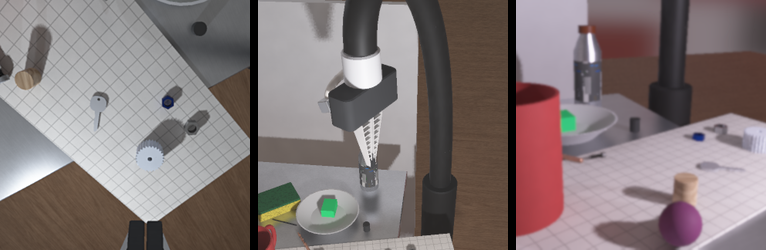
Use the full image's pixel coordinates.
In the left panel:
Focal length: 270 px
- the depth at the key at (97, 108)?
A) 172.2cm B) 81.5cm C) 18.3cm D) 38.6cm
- D) 38.6cm
